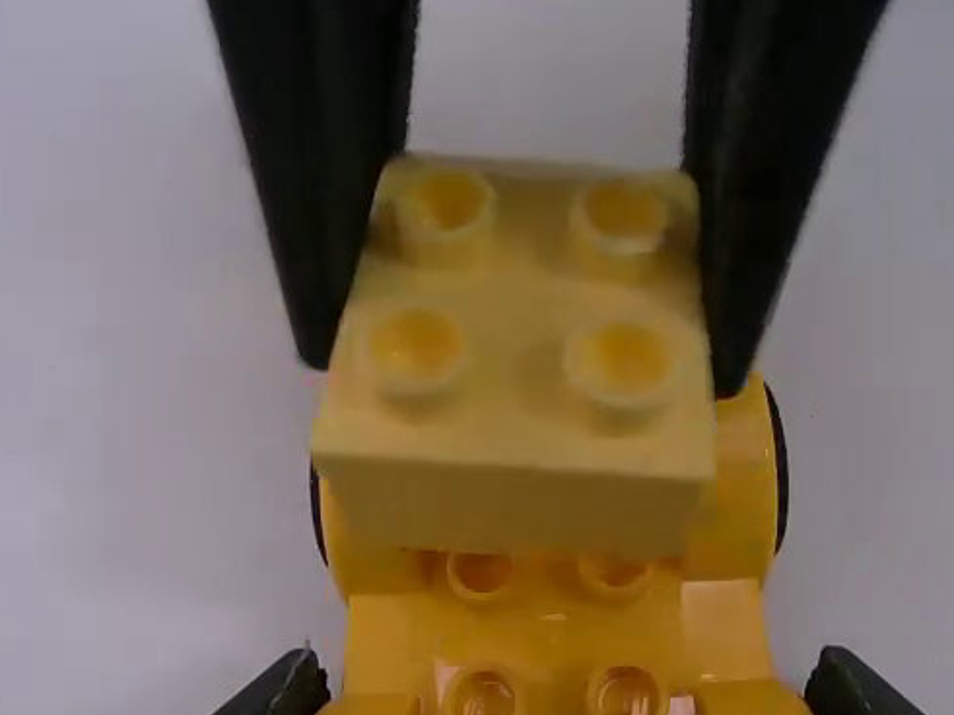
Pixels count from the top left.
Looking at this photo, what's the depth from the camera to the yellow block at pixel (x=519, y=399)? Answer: It's about 0.068 metres away.
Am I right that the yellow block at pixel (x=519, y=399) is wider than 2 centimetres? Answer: Yes.
